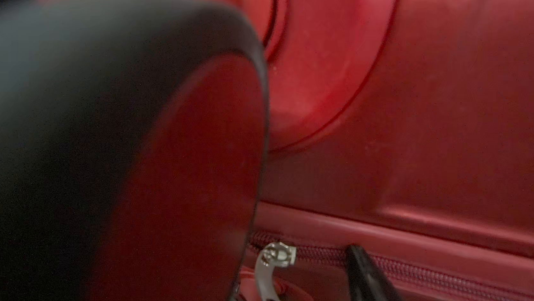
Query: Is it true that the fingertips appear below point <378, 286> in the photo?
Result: No.
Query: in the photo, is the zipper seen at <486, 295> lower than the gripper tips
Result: Yes.
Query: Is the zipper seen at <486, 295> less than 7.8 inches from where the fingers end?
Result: Yes.
